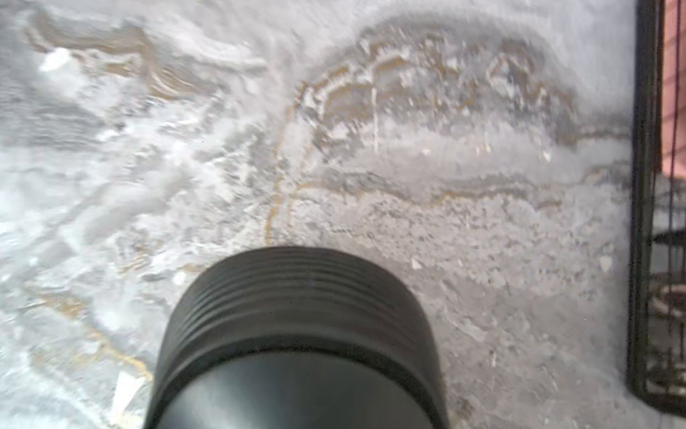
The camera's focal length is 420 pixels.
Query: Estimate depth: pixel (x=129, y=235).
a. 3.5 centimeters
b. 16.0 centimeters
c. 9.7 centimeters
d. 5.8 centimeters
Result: b
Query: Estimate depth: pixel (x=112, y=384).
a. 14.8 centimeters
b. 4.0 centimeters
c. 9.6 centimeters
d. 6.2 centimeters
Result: a
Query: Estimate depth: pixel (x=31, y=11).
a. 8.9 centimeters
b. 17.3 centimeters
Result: b
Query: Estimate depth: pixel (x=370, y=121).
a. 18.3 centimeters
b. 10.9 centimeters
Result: a
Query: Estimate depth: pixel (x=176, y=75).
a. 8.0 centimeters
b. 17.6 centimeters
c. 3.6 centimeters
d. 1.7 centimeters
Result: b
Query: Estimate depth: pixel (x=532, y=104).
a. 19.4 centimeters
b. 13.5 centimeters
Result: a
